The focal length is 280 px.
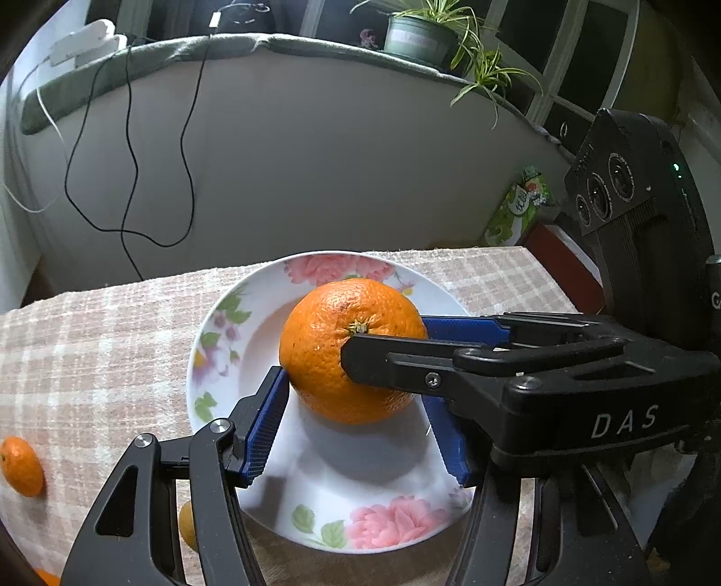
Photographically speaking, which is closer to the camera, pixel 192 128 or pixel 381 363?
pixel 381 363

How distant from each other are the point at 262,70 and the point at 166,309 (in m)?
0.360

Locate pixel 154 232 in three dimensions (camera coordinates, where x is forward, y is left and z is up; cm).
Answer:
(39.2, 36.1, 11.9)

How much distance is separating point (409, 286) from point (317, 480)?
0.139 m

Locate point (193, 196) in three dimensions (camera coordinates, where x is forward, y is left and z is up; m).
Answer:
(0.395, 0.279, 0.176)

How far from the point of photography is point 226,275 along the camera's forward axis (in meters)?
0.201

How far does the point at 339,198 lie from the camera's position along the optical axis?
0.532 metres

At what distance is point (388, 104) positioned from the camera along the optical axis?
0.403m

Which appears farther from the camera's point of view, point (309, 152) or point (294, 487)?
point (309, 152)

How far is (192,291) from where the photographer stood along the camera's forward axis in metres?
0.182

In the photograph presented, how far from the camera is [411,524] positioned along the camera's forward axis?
3.63 inches

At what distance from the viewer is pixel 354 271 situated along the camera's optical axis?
19.2cm

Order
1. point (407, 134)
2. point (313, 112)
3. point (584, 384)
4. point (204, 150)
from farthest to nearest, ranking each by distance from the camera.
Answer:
point (407, 134) > point (313, 112) > point (204, 150) > point (584, 384)

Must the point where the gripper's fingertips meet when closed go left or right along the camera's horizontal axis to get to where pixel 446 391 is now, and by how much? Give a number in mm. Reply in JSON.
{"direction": "right", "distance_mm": 27}

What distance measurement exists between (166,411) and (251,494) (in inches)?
3.01

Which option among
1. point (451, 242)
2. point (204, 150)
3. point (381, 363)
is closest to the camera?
point (381, 363)

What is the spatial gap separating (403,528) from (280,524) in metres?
0.053

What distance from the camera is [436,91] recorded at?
0.405 metres

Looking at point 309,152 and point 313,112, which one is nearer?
point 313,112

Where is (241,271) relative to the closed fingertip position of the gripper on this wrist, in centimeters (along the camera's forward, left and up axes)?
(7.7, 9.1, 5.7)

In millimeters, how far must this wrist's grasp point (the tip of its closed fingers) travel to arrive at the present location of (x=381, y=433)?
46

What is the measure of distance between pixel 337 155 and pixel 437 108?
0.750 feet

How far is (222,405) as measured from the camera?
0.375 feet

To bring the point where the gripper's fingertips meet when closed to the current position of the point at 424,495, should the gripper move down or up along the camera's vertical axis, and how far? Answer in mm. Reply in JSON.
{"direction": "down", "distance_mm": 61}

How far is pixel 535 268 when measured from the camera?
0.333m

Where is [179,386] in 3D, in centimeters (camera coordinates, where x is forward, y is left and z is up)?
(13.5, 10.5, -5.2)

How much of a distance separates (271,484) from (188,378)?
0.061 metres
